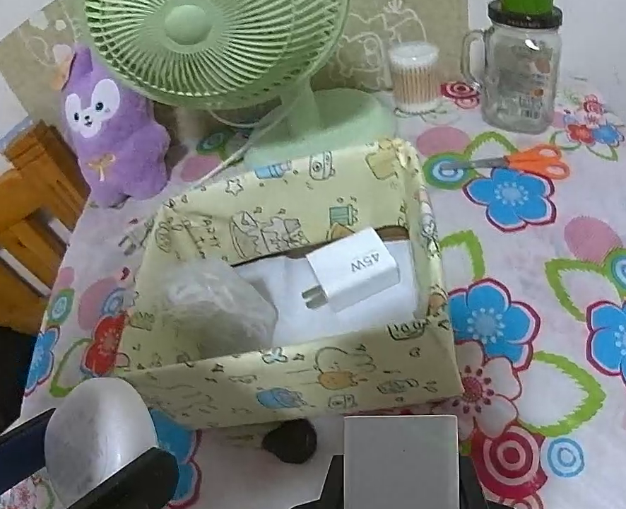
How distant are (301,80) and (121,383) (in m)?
0.29

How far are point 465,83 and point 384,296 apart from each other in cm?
35.0

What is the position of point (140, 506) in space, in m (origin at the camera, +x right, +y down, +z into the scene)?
(-0.054, 0.067, 0.104)

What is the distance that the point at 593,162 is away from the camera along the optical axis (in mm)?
373

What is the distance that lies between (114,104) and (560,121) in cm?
50.7

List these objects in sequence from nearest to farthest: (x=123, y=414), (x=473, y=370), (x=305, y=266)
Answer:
(x=123, y=414), (x=473, y=370), (x=305, y=266)

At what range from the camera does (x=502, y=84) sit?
388mm

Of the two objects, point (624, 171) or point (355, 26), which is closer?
point (624, 171)

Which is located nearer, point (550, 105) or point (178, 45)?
point (178, 45)

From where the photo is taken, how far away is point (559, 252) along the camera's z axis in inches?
12.39

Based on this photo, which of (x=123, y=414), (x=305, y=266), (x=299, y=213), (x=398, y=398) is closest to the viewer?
(x=123, y=414)

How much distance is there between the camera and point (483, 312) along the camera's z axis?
0.982ft

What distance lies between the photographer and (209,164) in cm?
53.5

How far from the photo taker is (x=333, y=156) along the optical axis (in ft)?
0.99

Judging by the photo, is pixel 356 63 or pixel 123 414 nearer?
pixel 123 414

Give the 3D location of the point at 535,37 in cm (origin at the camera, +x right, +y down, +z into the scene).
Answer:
(18.9, -21.8, 33.6)

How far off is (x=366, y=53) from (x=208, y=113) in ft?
0.72

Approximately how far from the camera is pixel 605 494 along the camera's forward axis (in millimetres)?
192

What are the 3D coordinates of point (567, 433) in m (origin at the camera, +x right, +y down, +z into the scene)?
(0.161, 0.110, 0.225)

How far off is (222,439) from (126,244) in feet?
0.94

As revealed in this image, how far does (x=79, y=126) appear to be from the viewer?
18.43 inches

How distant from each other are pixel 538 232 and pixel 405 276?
0.12m

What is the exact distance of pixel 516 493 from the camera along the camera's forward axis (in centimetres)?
21.2
